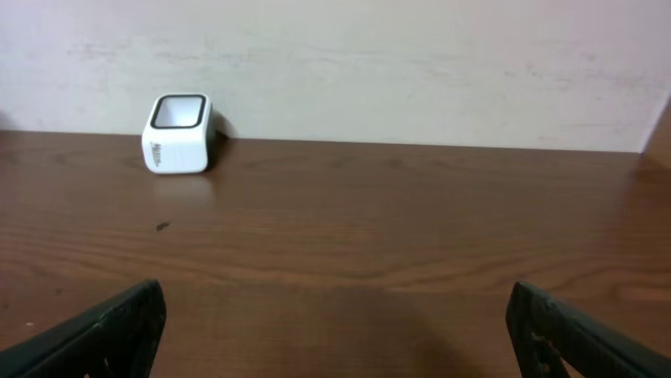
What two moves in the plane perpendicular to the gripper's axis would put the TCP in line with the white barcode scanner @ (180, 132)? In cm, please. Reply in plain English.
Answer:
Go 21.4 cm left and 5.6 cm down.
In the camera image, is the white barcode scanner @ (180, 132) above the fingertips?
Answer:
Yes.
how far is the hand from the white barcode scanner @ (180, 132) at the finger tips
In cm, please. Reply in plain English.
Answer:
Something like 44.8 cm.
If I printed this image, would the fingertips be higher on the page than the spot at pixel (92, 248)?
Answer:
No.
